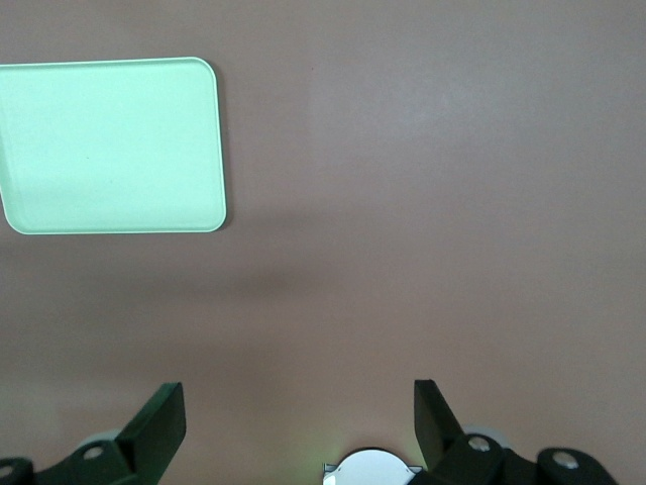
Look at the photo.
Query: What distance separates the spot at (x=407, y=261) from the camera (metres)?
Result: 0.632 metres.
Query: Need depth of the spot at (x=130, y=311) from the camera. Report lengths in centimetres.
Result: 68.5 centimetres.
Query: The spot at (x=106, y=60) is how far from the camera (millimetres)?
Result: 590 millimetres.
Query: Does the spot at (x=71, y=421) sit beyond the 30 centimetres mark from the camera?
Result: Yes.
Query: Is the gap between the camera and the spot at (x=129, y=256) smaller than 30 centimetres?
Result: No.
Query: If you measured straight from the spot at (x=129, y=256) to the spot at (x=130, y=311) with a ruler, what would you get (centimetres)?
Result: 10.2 centimetres.
